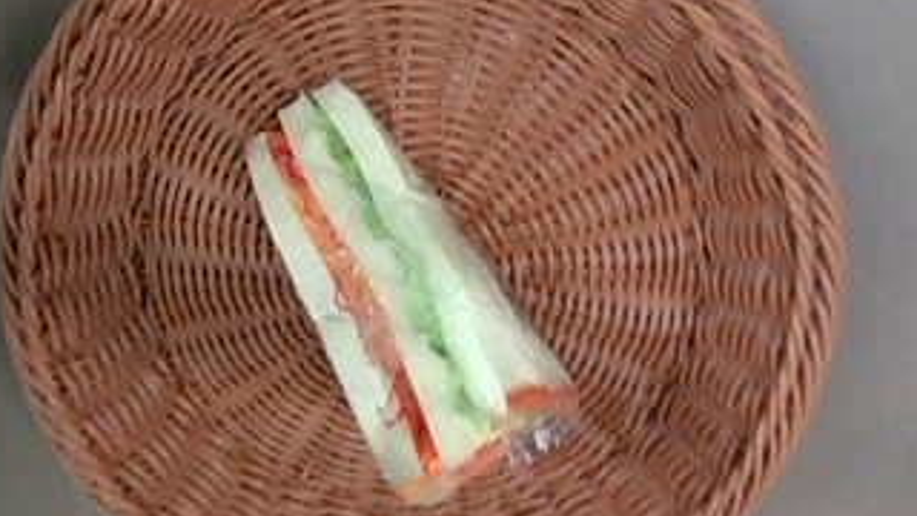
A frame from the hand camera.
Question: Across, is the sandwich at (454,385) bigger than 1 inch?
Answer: yes

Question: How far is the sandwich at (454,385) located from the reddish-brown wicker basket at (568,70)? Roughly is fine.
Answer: about 5 inches

